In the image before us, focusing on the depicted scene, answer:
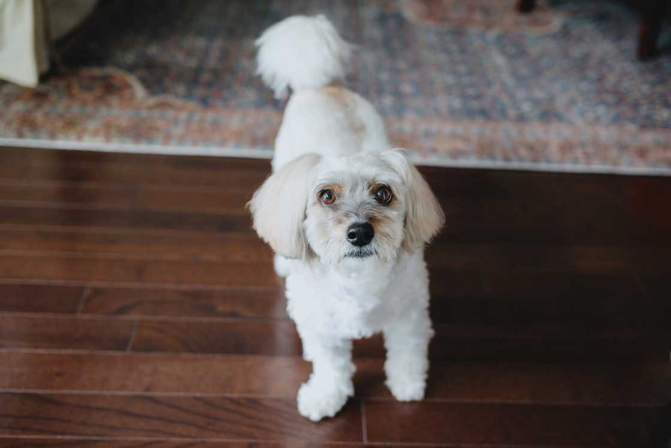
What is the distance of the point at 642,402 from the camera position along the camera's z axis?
150 centimetres

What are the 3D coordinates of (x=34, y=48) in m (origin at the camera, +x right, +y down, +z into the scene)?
(-1.41, -0.82, 2.56)

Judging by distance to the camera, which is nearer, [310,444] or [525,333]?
[310,444]

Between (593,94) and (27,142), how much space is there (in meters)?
2.78

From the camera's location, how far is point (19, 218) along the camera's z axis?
2.01 meters

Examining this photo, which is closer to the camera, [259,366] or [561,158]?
[259,366]

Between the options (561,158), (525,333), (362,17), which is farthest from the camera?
(362,17)

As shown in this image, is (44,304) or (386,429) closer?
(386,429)

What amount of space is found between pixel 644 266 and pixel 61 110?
8.39 ft

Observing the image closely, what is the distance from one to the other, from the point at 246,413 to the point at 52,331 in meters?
0.66

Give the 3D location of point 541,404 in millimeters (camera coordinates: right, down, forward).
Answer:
(560, 492, 1490)

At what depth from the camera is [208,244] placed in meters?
1.96

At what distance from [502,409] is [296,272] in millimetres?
684

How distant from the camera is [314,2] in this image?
3.85 metres

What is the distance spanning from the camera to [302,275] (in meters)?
1.31

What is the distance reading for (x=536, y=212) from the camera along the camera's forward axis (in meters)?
2.16

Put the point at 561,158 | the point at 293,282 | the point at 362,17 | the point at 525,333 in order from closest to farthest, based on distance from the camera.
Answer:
1. the point at 293,282
2. the point at 525,333
3. the point at 561,158
4. the point at 362,17

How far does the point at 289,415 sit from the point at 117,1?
10.8 ft

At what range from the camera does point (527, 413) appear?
1471 millimetres

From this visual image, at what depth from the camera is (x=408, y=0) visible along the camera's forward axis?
156 inches

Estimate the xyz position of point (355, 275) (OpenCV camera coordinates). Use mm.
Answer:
(45, 116, 1223)

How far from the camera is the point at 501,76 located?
120 inches

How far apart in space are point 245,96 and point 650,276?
6.46 ft
